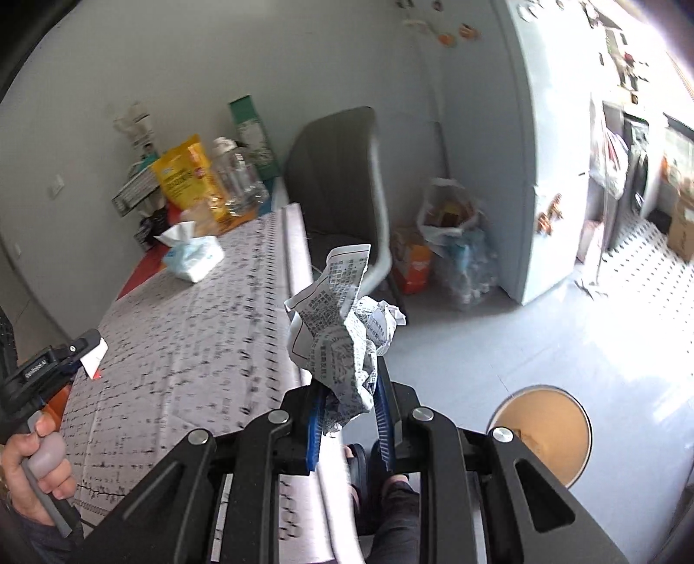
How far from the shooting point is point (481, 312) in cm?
107.3

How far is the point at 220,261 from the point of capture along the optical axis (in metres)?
0.489

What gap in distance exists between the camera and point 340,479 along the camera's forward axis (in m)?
0.182

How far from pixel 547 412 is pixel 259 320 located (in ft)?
1.983

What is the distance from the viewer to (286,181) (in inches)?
38.76

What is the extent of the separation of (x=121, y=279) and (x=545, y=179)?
186.9cm

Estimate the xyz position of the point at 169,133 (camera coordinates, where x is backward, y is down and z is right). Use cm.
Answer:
(-72.4, -64.4, -69.6)

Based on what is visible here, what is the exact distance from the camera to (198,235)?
586 millimetres

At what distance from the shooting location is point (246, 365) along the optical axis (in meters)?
0.269

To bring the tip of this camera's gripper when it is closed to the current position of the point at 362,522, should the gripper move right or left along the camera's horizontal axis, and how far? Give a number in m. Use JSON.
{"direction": "right", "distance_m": 0.040}

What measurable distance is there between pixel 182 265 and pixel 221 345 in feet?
0.794

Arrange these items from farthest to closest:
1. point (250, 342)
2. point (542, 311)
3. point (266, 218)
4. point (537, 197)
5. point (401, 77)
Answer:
point (542, 311) → point (401, 77) → point (537, 197) → point (266, 218) → point (250, 342)

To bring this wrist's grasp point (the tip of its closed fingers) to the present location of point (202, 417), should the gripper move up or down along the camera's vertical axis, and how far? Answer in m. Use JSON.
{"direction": "down", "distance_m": 0.090}

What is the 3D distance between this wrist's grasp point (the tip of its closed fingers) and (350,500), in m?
0.137

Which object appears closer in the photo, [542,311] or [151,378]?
[151,378]

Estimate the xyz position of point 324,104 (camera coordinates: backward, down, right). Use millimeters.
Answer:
(-840, -753, -87)

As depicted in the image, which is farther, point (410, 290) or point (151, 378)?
point (410, 290)

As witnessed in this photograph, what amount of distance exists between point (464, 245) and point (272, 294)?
829 mm

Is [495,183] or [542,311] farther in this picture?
[542,311]

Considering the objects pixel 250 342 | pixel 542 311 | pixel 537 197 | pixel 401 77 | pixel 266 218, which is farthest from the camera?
pixel 542 311

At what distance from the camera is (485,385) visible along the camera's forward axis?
84.4 cm

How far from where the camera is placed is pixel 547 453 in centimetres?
43.1

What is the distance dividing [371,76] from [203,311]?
104.3 cm

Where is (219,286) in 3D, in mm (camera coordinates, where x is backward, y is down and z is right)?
(-418, -20, -217)

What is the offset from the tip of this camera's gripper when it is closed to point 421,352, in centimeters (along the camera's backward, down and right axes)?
(-90.4, 18.5, 29.9)

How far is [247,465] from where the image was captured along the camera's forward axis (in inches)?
2.12

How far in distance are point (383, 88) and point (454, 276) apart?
852 mm
